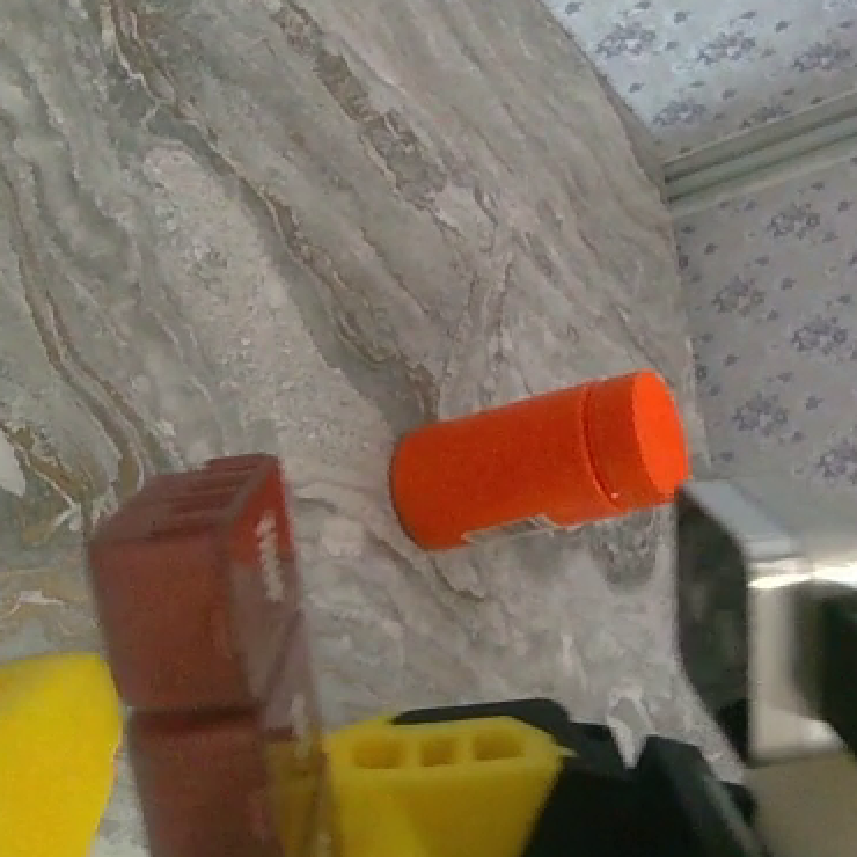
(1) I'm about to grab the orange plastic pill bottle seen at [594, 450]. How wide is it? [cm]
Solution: 4.9 centimetres.
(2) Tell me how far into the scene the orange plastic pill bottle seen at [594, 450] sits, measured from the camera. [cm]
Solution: 32.7 centimetres.
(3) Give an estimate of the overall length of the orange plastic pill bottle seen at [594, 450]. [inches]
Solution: 4.6 inches.
